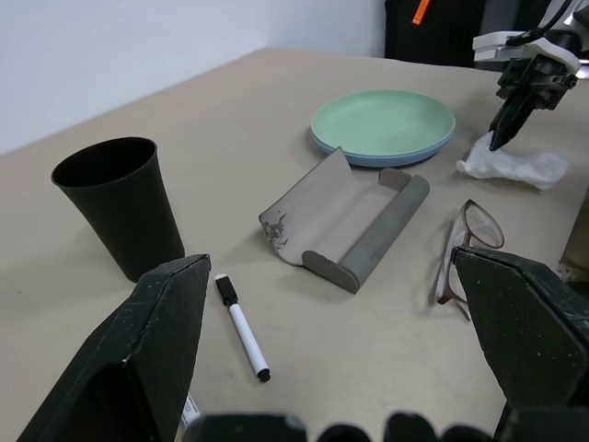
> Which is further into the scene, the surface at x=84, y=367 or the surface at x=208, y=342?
the surface at x=208, y=342
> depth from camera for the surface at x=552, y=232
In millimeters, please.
332 mm
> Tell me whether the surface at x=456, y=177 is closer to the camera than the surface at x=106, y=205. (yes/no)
no
